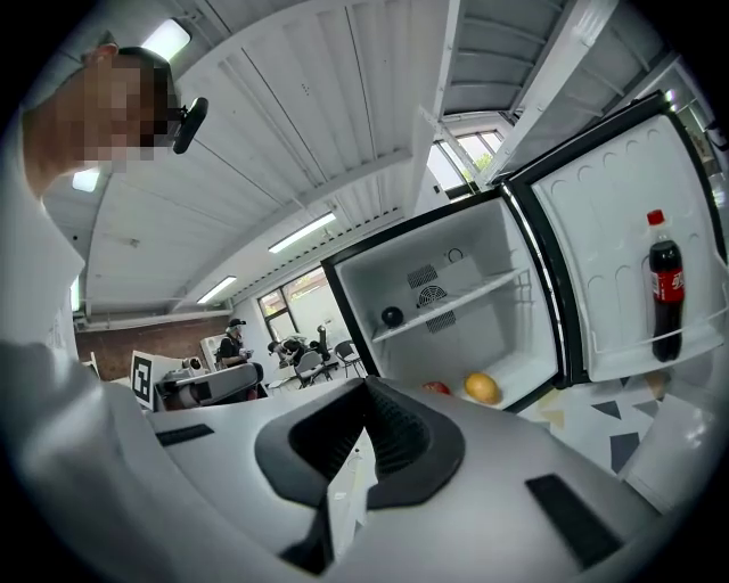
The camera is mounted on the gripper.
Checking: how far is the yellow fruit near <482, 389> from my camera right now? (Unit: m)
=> The range from the camera to the yellow fruit near <482, 389> is 0.30 meters.
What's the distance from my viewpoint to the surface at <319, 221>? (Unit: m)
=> In camera coordinates, the surface at <319, 221> has a depth of 2.39 meters.
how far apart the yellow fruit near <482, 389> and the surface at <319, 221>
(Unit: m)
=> A string stretched from the yellow fruit near <482, 389> to the surface at <319, 221> would measure 2.61 meters.
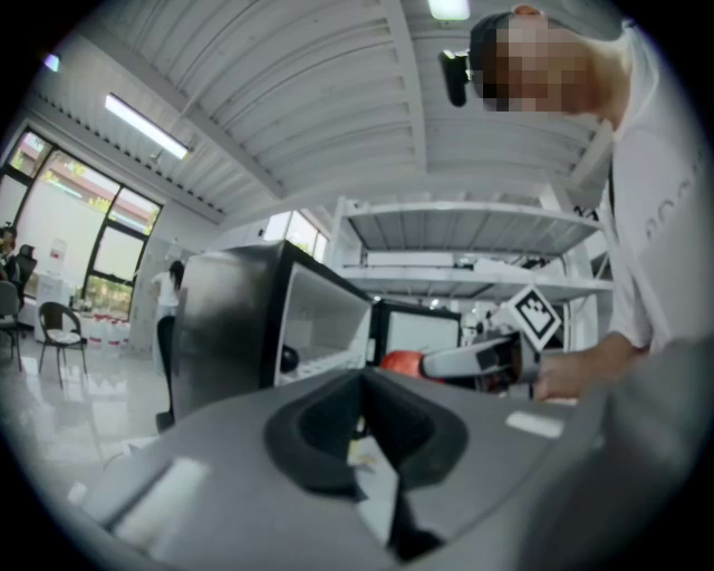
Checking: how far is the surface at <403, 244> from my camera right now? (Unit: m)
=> The range from the camera to the surface at <403, 244> is 1.42 meters.
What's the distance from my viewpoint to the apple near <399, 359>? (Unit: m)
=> In camera coordinates, the apple near <399, 359> has a depth of 0.17 meters.
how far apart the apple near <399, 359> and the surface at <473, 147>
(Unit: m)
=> A string stretched from the apple near <399, 359> to the surface at <473, 147> would measure 2.11 meters.
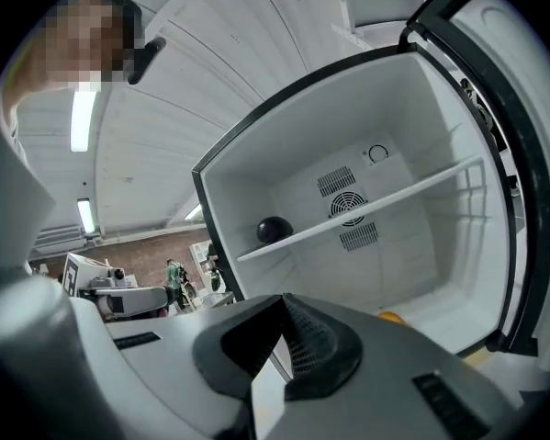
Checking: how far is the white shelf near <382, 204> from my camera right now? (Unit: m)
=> The range from the camera to the white shelf near <382, 204> is 0.12 meters.
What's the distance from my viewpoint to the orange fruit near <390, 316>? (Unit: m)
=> In camera coordinates, the orange fruit near <390, 316> has a depth of 0.16 meters.
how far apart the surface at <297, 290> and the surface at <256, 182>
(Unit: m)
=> A string stretched from the surface at <297, 290> to the surface at <256, 182> would measure 0.28 meters.
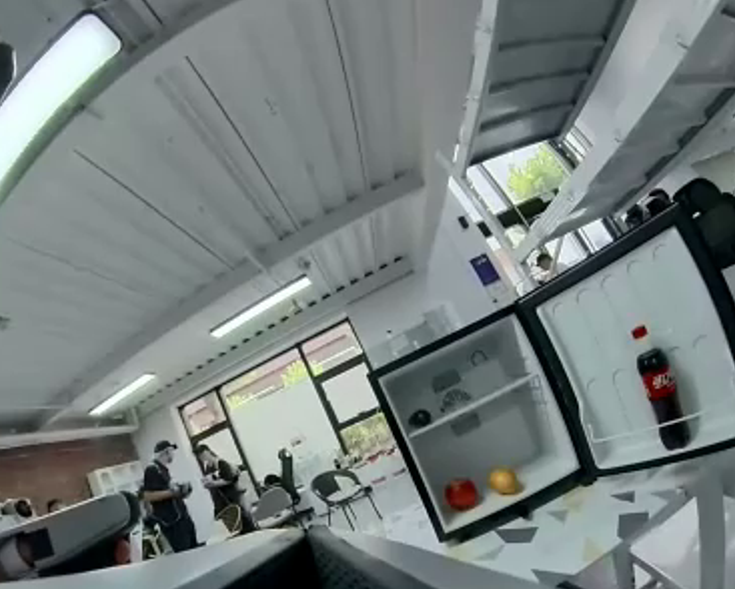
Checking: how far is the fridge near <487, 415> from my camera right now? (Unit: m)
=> The range from the camera to the fridge near <487, 415> is 0.86 meters.
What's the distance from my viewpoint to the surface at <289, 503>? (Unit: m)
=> In camera coordinates, the surface at <289, 503> has a depth of 2.54 meters.
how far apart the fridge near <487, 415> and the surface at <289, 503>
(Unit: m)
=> A string stretched from the fridge near <487, 415> to the surface at <289, 503> would measure 2.70 meters.
